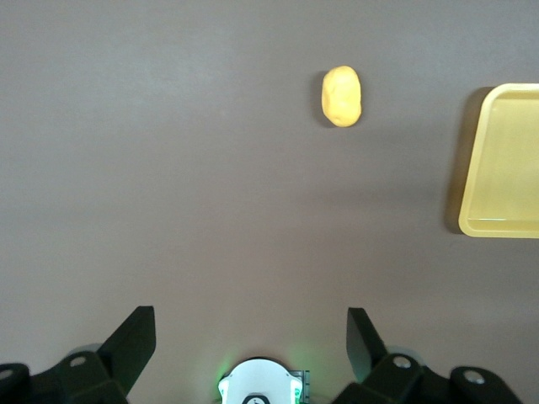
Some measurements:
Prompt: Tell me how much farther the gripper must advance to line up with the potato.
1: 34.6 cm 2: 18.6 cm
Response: 1

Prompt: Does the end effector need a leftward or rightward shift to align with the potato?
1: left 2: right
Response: 2

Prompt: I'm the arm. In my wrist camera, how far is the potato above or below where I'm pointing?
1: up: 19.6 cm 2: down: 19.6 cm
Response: 1

